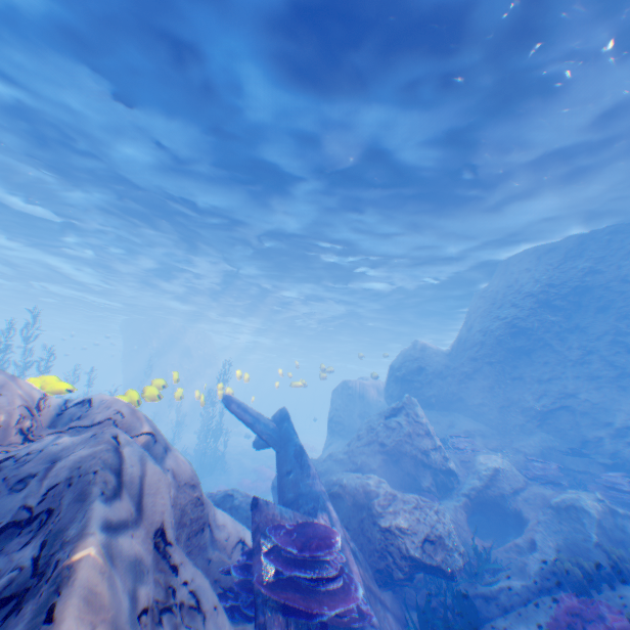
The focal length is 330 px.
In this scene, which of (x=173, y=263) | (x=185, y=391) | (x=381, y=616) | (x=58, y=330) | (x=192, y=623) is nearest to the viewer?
(x=192, y=623)

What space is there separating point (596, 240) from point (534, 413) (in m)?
7.74

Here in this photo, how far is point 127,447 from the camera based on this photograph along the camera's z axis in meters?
4.03

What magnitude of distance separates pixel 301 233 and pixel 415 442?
10827 mm

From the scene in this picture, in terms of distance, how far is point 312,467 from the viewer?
9.38 m

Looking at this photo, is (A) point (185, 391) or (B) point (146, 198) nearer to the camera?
(B) point (146, 198)

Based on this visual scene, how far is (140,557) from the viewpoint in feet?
10.6

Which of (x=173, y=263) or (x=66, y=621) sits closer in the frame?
(x=66, y=621)

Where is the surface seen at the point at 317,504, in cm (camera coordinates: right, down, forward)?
(6, 461, 800)

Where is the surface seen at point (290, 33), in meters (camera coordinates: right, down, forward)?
(-0.57, -6.66, 7.66)

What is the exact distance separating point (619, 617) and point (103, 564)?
887cm

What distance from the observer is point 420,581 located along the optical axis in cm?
822

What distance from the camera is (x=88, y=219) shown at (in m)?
17.2

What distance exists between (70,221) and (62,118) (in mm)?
8604

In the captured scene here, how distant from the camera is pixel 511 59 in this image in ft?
25.6

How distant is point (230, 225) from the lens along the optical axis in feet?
54.1

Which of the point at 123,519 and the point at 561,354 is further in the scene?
the point at 561,354

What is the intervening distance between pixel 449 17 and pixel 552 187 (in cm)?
756

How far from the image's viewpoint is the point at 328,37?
25.2 feet

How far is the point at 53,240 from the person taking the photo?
2031 centimetres

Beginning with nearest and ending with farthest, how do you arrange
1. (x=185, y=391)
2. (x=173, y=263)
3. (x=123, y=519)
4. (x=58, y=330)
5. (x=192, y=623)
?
(x=123, y=519) < (x=192, y=623) < (x=173, y=263) < (x=185, y=391) < (x=58, y=330)

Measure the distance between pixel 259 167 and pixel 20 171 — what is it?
10.6m

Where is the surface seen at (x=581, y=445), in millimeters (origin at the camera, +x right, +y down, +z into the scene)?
(10274, 5023, 12775)
